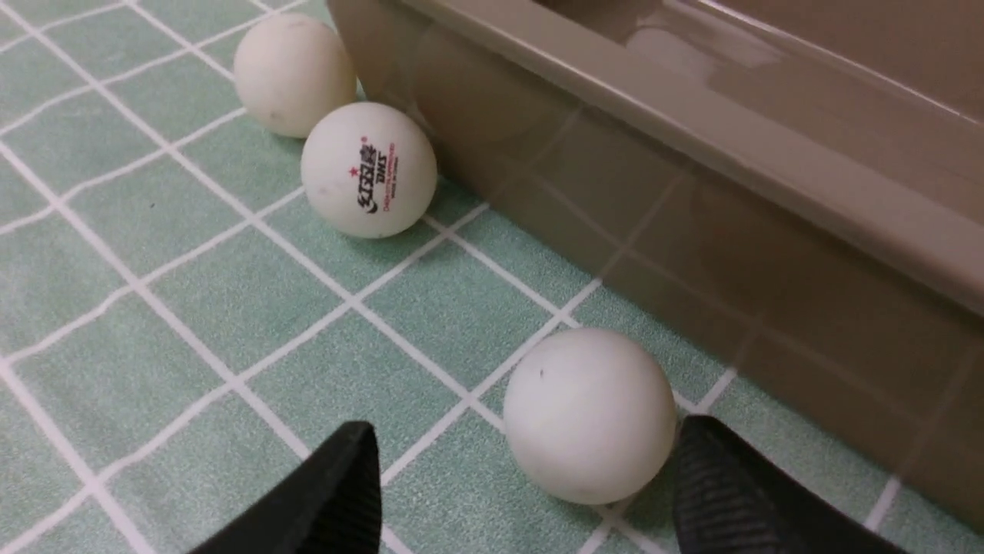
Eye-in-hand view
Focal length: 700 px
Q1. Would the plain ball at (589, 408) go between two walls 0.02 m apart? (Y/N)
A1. N.

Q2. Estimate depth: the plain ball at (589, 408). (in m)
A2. 0.15

